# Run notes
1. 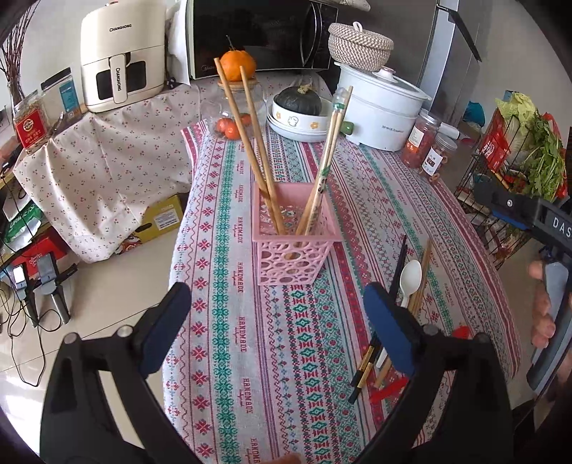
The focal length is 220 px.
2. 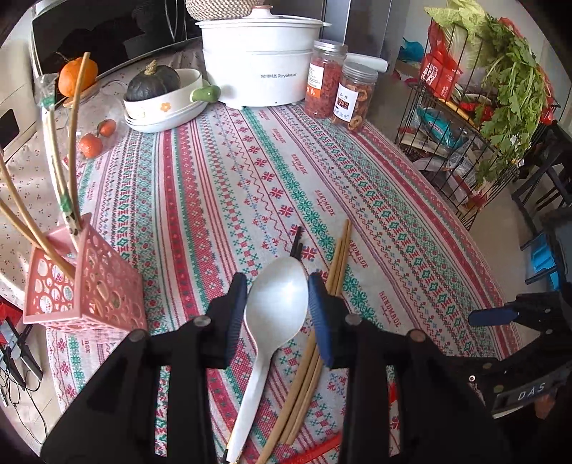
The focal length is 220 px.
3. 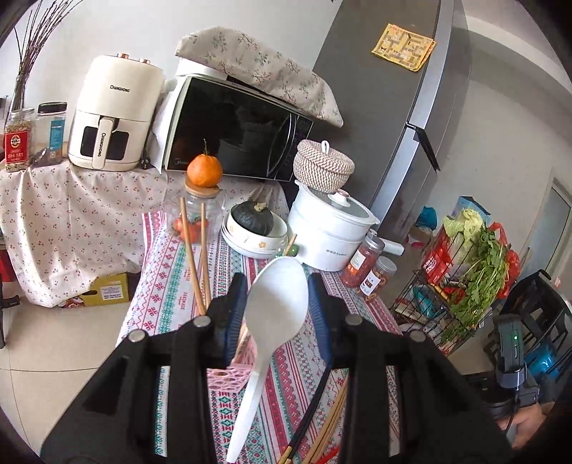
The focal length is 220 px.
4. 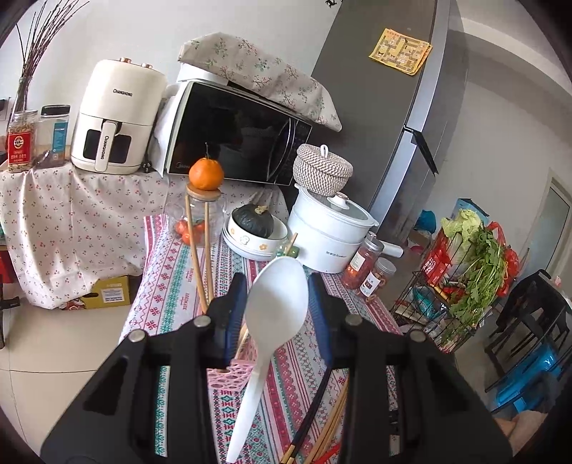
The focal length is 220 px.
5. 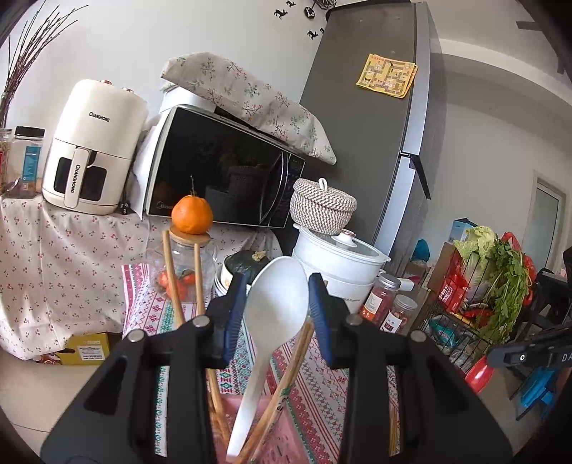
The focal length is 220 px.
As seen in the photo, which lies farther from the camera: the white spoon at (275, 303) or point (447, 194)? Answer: point (447, 194)
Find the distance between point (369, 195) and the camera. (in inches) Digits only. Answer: 28.2
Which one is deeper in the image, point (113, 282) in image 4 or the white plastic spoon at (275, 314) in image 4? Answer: point (113, 282) in image 4
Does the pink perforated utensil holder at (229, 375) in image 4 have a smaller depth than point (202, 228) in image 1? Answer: Yes.
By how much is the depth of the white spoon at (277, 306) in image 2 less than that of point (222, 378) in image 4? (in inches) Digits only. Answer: 3.3
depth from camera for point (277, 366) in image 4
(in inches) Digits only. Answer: 11.6
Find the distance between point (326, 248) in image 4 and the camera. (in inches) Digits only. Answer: 21.1
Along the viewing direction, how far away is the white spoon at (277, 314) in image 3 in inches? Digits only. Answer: 4.9
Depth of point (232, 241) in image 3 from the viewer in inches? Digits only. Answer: 19.7
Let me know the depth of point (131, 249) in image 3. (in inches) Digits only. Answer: 22.3
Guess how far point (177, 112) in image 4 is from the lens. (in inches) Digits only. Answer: 17.5
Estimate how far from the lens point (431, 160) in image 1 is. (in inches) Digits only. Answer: 15.6
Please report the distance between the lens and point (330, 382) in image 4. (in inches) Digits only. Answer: 11.3
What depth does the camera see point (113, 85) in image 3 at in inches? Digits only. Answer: 12.6
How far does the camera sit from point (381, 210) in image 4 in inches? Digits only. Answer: 28.5
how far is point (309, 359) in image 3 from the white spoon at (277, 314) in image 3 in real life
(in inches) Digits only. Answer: 10.8
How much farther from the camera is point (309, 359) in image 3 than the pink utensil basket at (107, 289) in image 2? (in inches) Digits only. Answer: 8.0
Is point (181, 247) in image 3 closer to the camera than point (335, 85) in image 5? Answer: Yes.
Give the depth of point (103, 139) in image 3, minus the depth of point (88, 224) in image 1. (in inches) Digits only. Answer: -3.2
